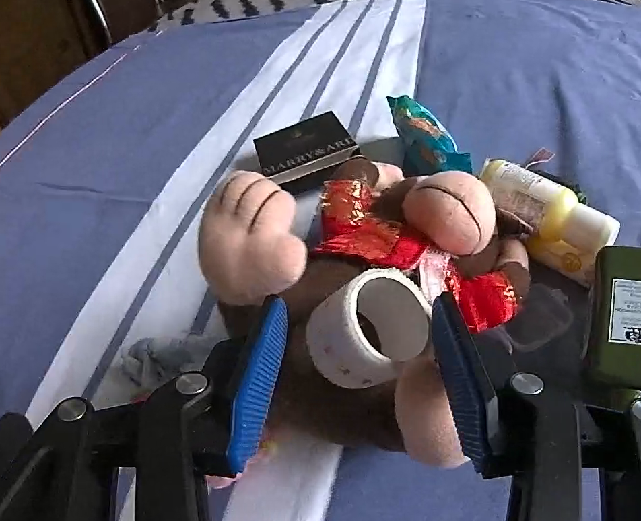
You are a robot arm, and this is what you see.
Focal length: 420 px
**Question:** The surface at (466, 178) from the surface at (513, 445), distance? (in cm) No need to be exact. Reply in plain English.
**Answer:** The vector from the surface at (466, 178) to the surface at (513, 445) has a length of 13 centimetres.

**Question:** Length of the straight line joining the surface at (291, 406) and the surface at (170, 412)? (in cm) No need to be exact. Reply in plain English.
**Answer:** Going straight from the surface at (291, 406) to the surface at (170, 412) covers 8 centimetres.

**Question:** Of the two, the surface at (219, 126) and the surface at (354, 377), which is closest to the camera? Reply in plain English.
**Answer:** From the camera's viewpoint, the closer of the surface at (219, 126) and the surface at (354, 377) is the surface at (354, 377).

